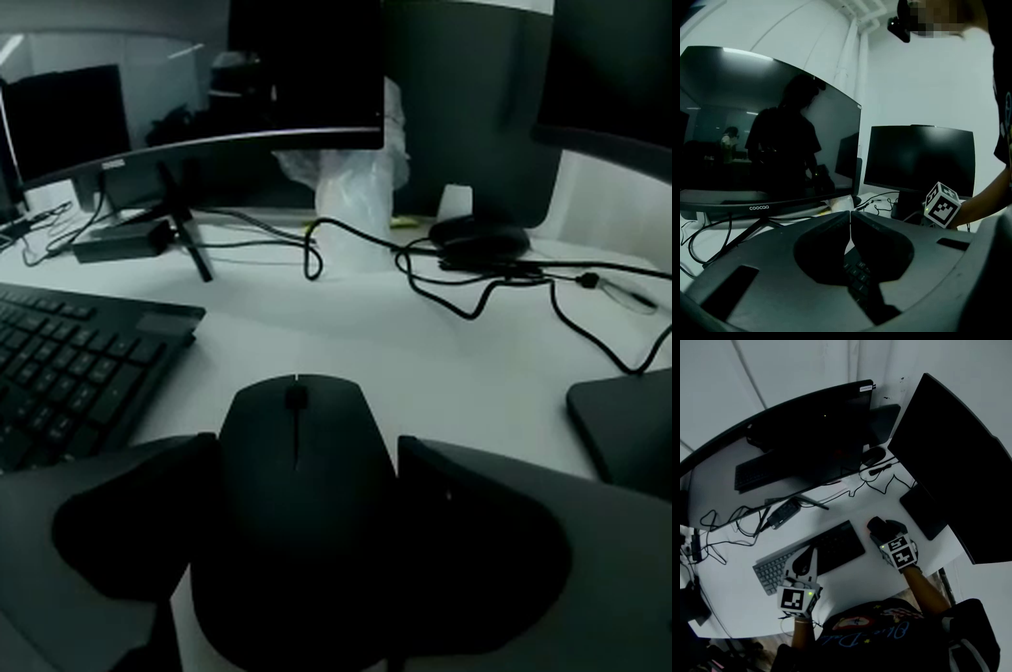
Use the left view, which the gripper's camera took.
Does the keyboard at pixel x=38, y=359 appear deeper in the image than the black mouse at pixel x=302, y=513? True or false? true
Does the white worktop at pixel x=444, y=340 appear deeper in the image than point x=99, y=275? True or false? false
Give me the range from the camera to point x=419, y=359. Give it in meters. approximately 0.177m
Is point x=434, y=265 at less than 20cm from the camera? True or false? false
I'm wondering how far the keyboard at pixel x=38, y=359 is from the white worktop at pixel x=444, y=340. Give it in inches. approximately 10.3in
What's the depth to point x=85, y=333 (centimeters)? approximately 14.7cm
